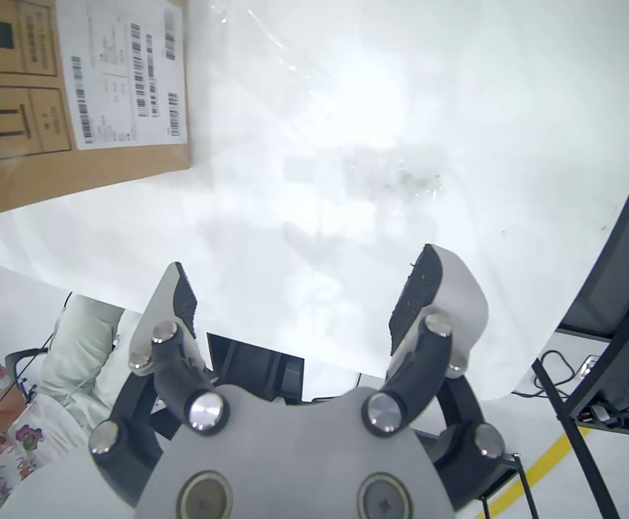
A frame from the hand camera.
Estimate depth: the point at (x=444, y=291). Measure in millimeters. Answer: Maybe 77 millimeters.
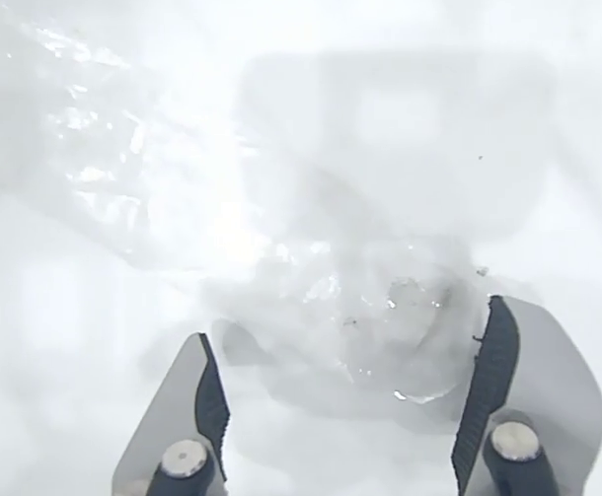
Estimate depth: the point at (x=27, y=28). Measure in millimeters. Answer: Maybe 119 millimeters.
